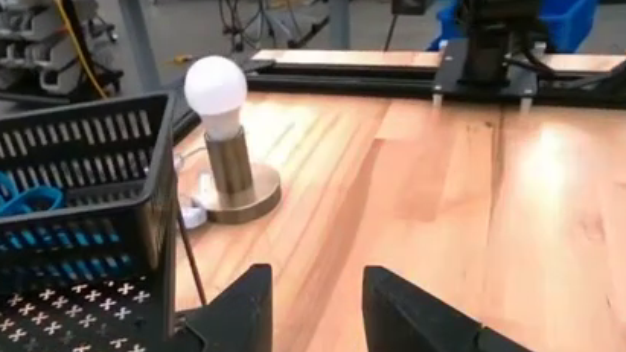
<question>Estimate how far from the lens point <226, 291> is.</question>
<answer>3.5 inches.</answer>
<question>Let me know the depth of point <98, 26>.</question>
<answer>It's roughly 120.5 inches from the lens.</answer>
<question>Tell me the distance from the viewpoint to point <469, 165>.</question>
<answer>The camera is 21.5 inches from point <469, 165>.</answer>
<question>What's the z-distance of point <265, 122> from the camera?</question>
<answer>Looks like 26.7 inches.</answer>
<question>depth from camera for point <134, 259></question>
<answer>It's roughly 8.5 inches from the lens.</answer>
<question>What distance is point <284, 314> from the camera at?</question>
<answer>It's about 15.1 inches away.</answer>
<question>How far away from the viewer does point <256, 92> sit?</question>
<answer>That's 30.5 inches.</answer>
